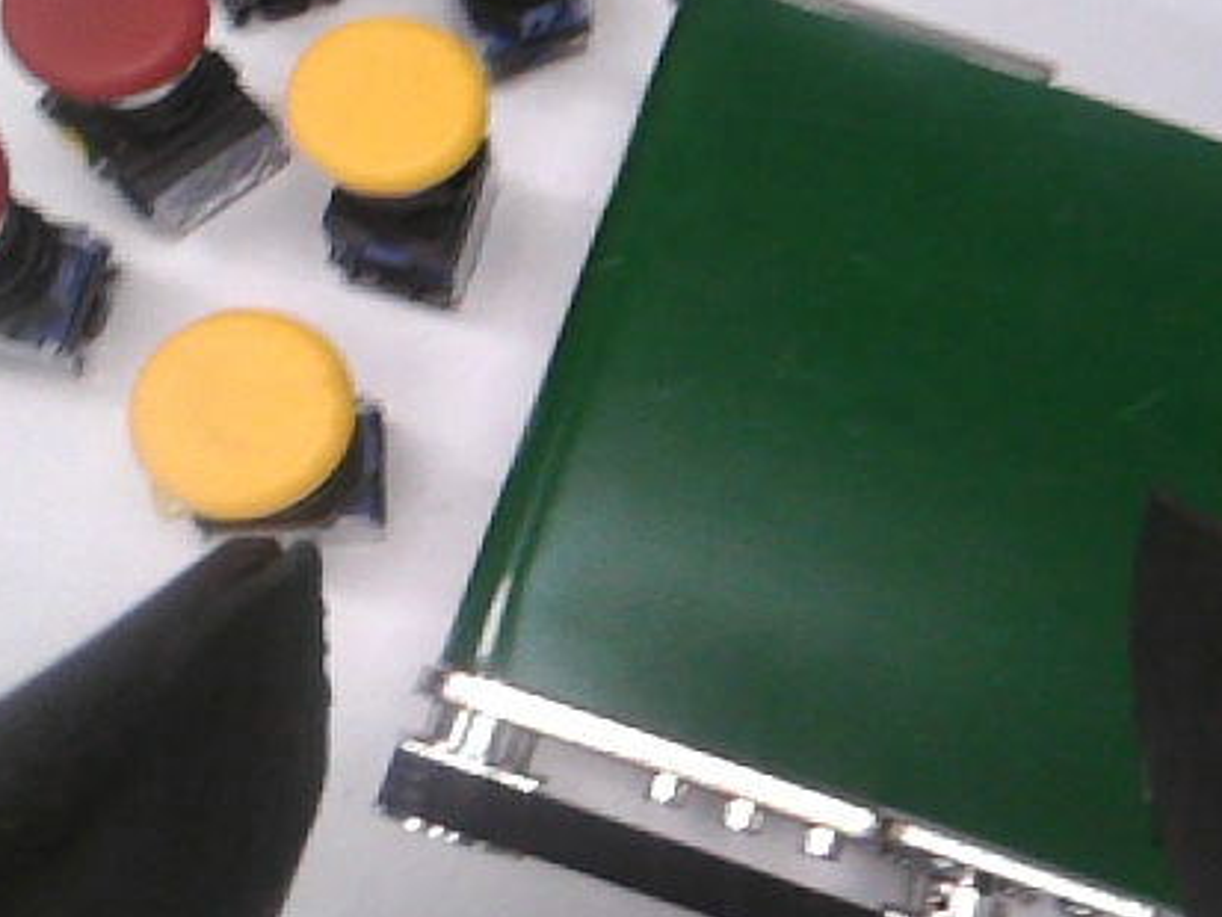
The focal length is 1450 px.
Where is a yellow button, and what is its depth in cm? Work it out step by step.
Position in the image: (247, 397)
Opposite edges: (131, 415), (356, 415)
Size in the image = 356 − 131 = 225 px
Real size ≈ 3.8 cm
Depth = focal length × real size ÷ size in the image = 1450 × 3.8 ÷ 225 = 24.5 cm
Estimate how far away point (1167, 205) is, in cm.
29.2
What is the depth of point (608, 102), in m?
0.361
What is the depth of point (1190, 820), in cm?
11.2
